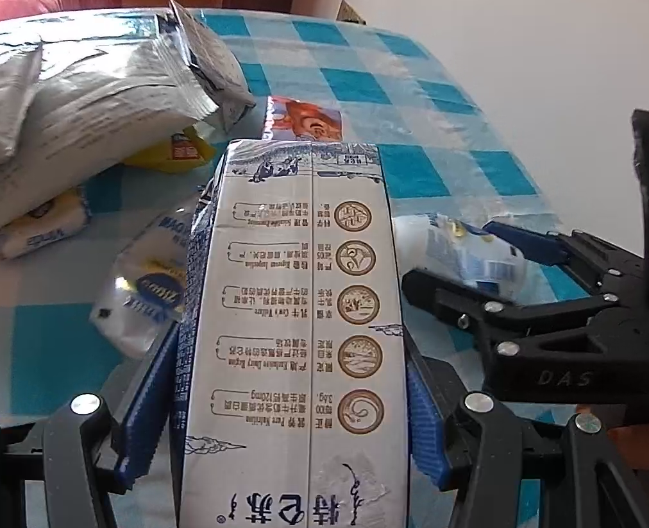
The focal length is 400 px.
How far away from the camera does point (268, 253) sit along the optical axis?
103mm

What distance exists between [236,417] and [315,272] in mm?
42

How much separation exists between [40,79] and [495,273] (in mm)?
283

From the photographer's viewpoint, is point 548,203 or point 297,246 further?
point 548,203

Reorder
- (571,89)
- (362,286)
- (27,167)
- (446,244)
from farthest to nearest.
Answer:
(571,89), (446,244), (27,167), (362,286)

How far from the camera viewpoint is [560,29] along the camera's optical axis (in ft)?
1.511

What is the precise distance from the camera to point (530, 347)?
0.116 m

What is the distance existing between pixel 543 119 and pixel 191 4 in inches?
71.04

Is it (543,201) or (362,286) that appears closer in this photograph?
(362,286)

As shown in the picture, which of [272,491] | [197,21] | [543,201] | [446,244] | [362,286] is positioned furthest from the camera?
[543,201]

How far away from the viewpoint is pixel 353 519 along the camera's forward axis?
74mm

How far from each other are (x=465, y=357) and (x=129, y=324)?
6.82 inches

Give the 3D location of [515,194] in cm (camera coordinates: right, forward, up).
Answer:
(17.0, 31.3, 5.7)

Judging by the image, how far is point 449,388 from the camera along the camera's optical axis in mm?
85

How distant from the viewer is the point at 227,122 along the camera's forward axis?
0.791 feet

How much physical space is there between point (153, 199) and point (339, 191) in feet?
0.442

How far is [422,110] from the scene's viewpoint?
34.4cm

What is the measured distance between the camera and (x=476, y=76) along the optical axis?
26.20 inches

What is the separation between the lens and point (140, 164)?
0.673 feet

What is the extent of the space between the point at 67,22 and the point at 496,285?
0.454m

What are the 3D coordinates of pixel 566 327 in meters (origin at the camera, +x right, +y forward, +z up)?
(0.096, 0.133, -0.027)

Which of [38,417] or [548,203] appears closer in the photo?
[38,417]

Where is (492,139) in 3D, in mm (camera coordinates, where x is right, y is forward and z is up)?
(172, 356, 120)
